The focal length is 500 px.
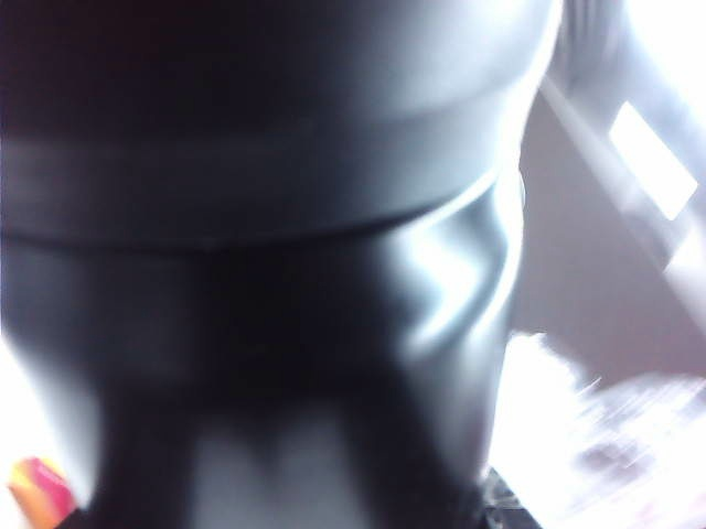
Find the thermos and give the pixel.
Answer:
[265,220]

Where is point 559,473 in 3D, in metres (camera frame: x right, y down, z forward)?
(0.124, 0.130, 0.311)

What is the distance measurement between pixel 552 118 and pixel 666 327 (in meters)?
0.236

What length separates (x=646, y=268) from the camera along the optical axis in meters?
0.477

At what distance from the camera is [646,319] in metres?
0.474

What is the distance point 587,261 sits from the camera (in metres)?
0.495

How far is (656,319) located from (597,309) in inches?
2.01

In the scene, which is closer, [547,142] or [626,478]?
[626,478]

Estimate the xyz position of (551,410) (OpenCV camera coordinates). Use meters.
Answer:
(0.130, 0.100, 0.341)

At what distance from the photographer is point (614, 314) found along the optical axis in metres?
0.483

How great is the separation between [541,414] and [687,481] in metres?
0.088

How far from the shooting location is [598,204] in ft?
1.642

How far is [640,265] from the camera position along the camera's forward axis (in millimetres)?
480

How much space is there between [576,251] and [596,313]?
0.206 ft

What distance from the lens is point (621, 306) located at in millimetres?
482

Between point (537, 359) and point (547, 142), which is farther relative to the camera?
point (547, 142)

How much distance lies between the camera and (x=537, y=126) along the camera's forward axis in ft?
1.746
